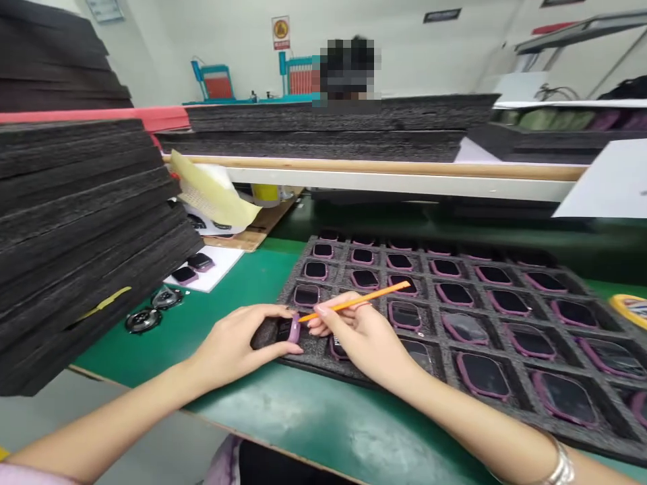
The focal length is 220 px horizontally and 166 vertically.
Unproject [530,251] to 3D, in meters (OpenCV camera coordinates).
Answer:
(0.375, 0.023, 0.476)

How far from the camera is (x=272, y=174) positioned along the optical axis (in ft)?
1.045

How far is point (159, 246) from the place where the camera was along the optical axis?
33.0 cm

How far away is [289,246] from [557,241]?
0.690 m

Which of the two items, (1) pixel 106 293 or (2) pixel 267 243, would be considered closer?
(1) pixel 106 293

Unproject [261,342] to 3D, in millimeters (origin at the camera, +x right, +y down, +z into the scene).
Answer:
(-77, 162, 252)

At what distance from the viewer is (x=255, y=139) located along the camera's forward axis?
0.957 feet

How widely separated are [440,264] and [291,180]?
1.062ft

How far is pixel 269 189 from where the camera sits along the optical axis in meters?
0.584

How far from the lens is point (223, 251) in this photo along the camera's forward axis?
0.440m

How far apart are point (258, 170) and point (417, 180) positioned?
0.222 metres

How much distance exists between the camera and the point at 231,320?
0.229 meters

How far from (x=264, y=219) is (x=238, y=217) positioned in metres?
0.166

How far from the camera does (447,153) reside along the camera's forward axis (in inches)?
11.03

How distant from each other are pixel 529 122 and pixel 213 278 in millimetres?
524

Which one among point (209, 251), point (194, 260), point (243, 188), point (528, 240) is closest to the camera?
point (194, 260)

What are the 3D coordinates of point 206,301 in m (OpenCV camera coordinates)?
(-0.203, 0.136, 0.344)

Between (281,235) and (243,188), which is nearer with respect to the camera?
(243,188)

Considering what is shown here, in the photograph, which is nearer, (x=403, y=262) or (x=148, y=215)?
(x=148, y=215)

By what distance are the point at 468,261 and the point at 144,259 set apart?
0.556 metres

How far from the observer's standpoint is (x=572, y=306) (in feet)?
1.180

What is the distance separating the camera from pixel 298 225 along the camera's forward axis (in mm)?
718

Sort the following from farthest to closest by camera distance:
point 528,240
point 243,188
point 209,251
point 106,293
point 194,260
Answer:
point 528,240
point 243,188
point 209,251
point 194,260
point 106,293
